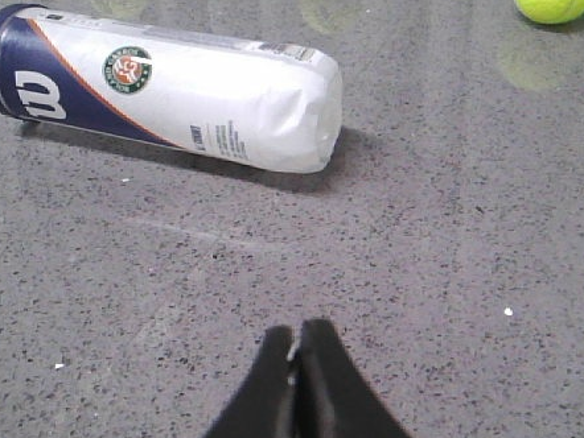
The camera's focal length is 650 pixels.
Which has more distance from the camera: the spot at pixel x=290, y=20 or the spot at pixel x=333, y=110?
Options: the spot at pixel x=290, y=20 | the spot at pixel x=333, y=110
the spot at pixel x=290, y=20
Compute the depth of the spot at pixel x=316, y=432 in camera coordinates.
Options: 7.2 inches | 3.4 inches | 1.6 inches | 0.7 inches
3.4 inches
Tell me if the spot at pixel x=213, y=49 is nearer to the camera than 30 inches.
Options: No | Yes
Yes
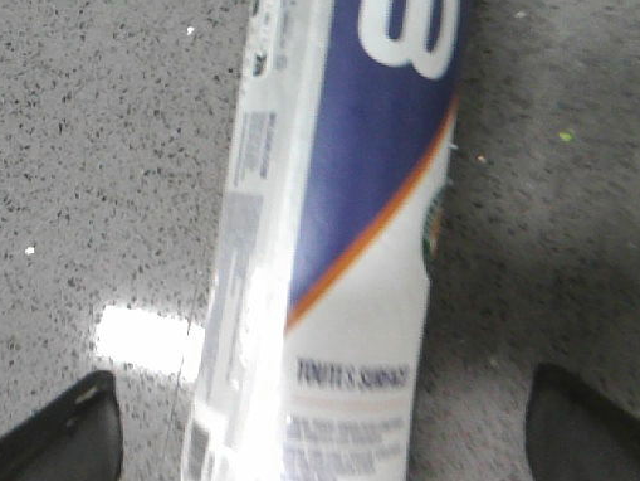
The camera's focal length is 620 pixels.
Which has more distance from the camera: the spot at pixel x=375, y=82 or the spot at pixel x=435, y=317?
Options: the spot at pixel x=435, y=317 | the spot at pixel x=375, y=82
the spot at pixel x=435, y=317
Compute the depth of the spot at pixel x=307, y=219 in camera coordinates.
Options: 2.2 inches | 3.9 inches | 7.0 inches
7.0 inches
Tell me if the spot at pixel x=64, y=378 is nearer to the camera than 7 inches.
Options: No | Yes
No
